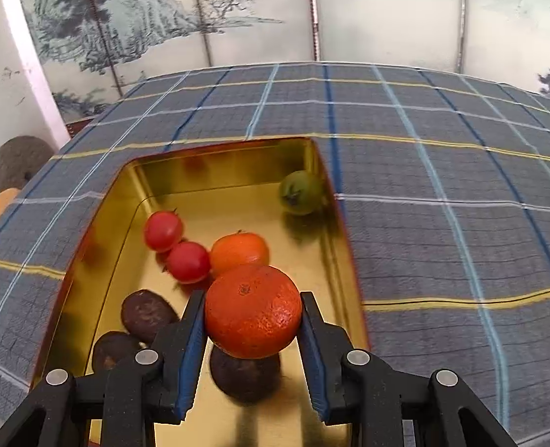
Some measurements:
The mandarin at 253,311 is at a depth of 9.5 centimetres.
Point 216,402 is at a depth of 15.2 centimetres.
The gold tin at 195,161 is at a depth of 26.5 centimetres.
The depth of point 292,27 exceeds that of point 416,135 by 50.8 centimetres.
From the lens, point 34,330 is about 18.4 centimetres away.
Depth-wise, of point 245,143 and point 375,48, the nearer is point 245,143.
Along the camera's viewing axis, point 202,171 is 27.3 centimetres out.
